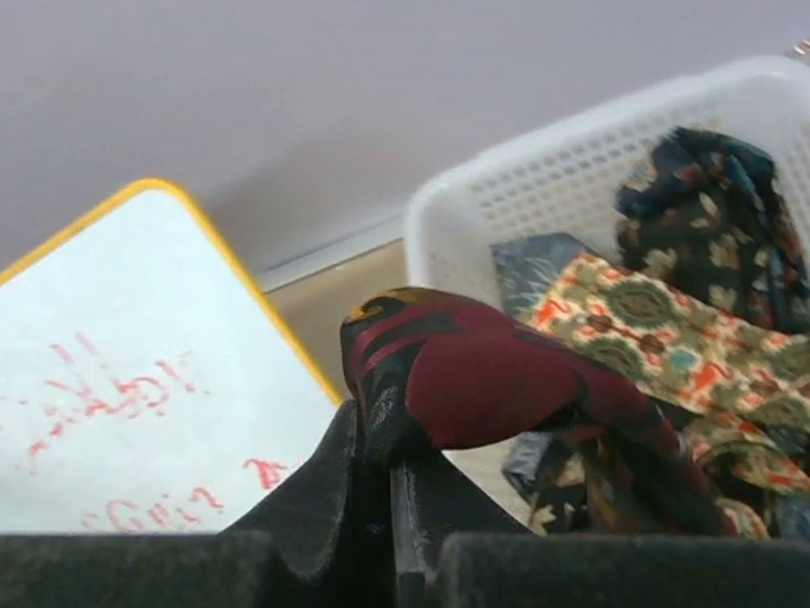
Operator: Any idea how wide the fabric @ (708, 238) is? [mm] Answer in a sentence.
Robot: That'd be about 117 mm.
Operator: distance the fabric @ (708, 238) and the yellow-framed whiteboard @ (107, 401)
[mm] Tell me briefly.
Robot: Around 418 mm, point to point.
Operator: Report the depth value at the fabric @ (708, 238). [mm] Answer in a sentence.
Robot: It's roughly 438 mm from the lens.
